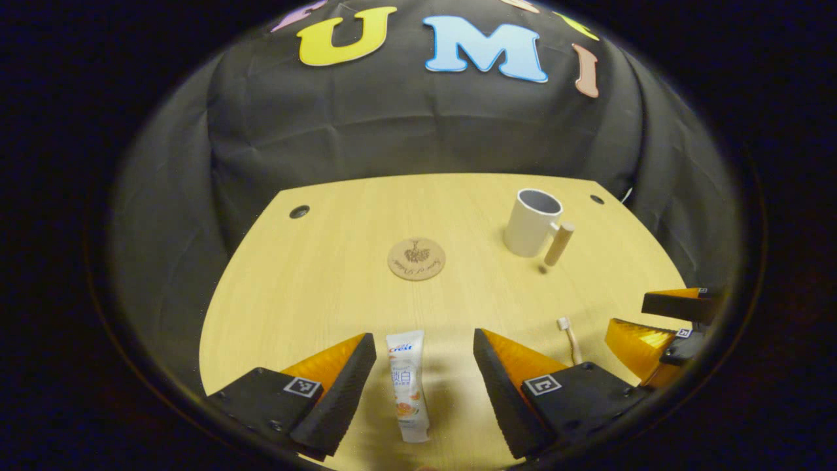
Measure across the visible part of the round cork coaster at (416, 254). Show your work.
Real size ≈ 10.3 cm
Edges: (388, 259), (444, 259)
Size in pixels = 444 − 388 = 56 px
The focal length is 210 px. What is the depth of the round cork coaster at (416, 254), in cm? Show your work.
Distance = focal length × real size / size in pixels = 210 × 10.3 / 56 = 38.6 cm
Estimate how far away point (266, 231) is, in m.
0.453
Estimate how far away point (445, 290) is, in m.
0.317
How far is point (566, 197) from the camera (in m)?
0.555
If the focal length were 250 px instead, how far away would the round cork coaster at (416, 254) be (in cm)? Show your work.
Distance = focal length × real size / size in pixels = 250 × 10.3 / 56 = 46.0 cm
